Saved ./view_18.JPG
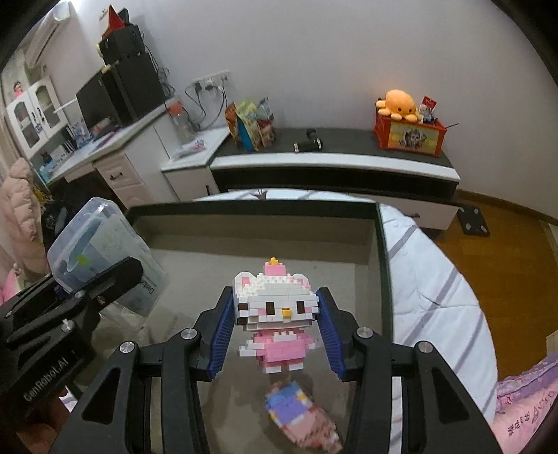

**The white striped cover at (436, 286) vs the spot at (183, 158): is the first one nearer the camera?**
Yes.

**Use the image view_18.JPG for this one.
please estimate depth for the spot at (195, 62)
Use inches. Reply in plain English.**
Around 31.5 inches.

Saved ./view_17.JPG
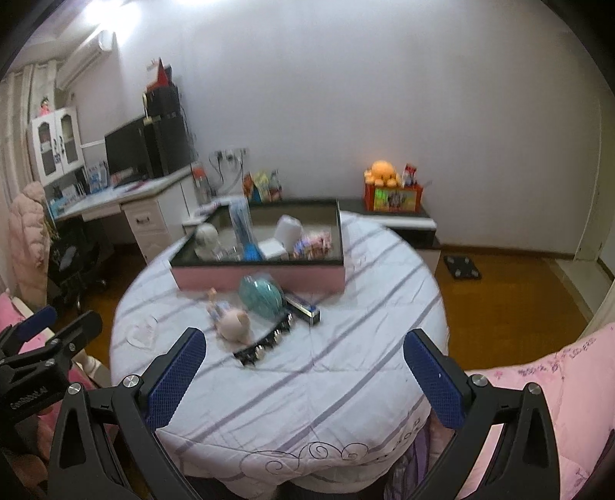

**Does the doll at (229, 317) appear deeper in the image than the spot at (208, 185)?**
No.

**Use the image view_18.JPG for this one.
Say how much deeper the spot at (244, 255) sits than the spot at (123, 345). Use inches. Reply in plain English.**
The spot at (244, 255) is 6.0 inches farther back.

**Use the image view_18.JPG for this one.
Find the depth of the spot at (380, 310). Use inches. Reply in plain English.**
Its depth is about 5.0 inches.

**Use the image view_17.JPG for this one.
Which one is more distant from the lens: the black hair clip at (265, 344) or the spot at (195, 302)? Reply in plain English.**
It's the spot at (195, 302).

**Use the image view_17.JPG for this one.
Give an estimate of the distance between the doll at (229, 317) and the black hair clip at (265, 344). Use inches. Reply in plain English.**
About 2.2 inches.

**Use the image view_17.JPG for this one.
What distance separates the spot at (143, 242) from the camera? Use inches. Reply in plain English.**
I'd estimate 47.3 inches.

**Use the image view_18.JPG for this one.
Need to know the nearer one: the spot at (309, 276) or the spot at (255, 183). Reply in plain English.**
It's the spot at (309, 276).

